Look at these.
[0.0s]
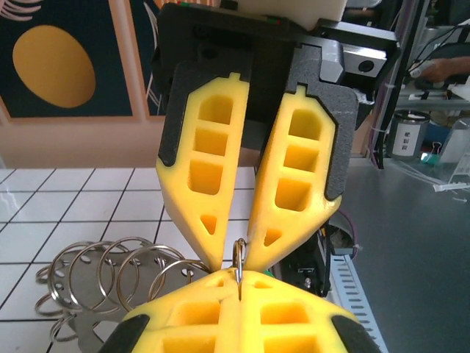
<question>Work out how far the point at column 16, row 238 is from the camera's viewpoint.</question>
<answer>Roughly 0.532 m.</answer>
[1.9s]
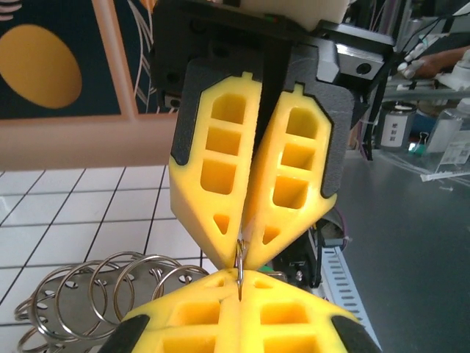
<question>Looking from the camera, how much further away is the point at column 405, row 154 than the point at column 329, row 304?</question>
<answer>It's 0.665 m farther away.</answer>
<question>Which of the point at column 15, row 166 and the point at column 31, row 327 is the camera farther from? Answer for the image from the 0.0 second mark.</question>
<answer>The point at column 15, row 166 is the more distant one.</answer>
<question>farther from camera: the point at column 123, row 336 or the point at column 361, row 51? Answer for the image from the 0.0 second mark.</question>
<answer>I'd go with the point at column 361, row 51.</answer>
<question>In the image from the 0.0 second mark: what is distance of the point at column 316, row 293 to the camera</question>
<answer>That's 0.431 m.</answer>
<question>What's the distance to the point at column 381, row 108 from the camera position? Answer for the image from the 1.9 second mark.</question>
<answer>0.724 m, roughly.</answer>
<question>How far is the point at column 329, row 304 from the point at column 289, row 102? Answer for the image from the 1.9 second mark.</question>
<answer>Somewhere around 0.065 m.</answer>
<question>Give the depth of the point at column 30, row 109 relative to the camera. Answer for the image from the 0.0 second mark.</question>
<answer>Estimated at 0.713 m.</answer>
